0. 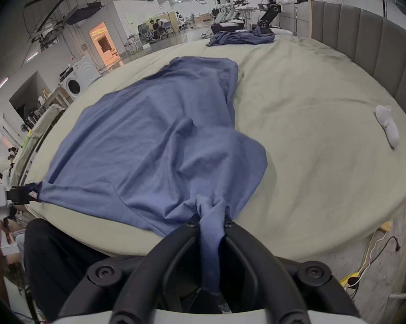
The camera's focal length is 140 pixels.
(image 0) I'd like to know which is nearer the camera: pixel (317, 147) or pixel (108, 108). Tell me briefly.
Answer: Pixel (317, 147), by the look of it.
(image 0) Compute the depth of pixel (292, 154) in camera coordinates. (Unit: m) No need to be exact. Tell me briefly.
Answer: Depth: 0.17 m.
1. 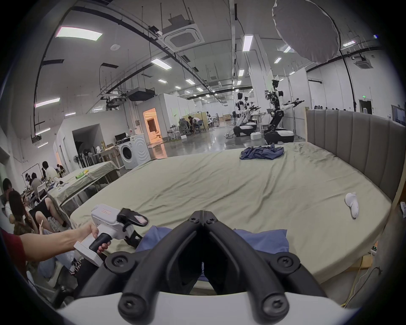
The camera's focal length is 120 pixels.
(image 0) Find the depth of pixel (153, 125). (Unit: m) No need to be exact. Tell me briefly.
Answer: Pixel (153, 125) sits about 0.25 m away.
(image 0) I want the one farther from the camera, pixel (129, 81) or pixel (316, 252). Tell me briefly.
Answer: I think pixel (129, 81).
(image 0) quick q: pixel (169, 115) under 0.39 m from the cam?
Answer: Yes.
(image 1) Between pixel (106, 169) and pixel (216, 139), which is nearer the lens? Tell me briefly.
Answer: It's pixel (106, 169).
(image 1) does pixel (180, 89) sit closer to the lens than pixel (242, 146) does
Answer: No.
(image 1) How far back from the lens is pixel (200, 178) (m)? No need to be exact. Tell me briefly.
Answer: The depth is 0.72 m.
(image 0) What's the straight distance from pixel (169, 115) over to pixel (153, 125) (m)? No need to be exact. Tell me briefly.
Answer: Roughly 0.04 m in a straight line.
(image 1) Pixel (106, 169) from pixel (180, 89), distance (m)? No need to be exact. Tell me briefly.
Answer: About 7.67 m, straight-line.
